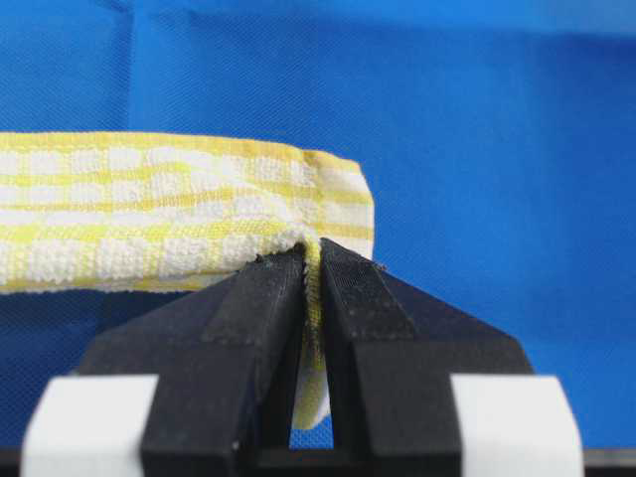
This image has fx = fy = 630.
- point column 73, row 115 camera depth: 229 mm.
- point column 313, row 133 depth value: 242 mm.
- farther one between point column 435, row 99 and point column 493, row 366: Point column 435, row 99.
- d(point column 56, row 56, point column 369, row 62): 122 mm.
